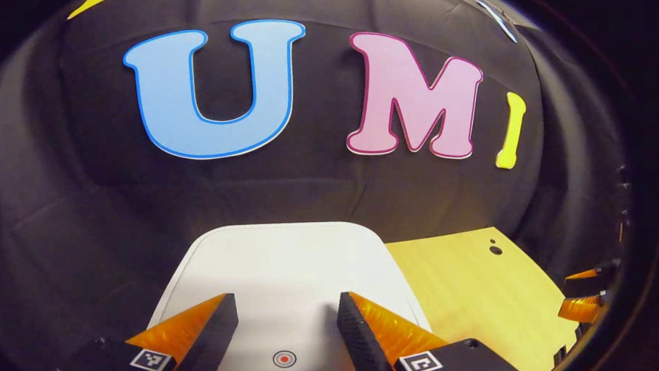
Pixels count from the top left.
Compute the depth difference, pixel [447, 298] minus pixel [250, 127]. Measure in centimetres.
8.0
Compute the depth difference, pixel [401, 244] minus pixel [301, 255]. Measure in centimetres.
48.2
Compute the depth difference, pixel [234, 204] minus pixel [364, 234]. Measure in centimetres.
22.5
